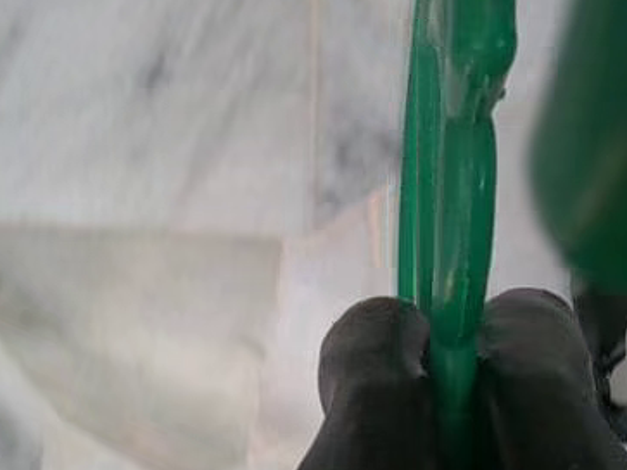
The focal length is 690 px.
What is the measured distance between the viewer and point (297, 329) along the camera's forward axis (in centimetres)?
66.2

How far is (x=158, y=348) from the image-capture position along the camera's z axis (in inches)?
27.56

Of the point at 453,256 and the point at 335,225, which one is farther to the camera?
the point at 335,225

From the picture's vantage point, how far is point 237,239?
0.68 meters

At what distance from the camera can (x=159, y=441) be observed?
70.4 centimetres

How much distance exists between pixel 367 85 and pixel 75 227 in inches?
12.70

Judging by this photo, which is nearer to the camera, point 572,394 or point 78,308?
point 572,394

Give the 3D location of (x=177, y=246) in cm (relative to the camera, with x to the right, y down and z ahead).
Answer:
(-13.0, 1.2, 69.4)

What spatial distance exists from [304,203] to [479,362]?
0.59 metres

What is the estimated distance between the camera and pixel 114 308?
71.1 cm

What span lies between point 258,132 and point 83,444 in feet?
1.20

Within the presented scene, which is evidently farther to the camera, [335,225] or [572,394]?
[335,225]

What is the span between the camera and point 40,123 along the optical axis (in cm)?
74.3

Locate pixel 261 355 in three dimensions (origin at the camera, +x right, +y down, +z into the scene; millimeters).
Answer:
(-48, 116, 672)

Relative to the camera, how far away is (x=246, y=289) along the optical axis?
26.58 inches

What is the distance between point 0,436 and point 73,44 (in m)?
0.41

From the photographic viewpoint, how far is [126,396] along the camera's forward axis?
711mm
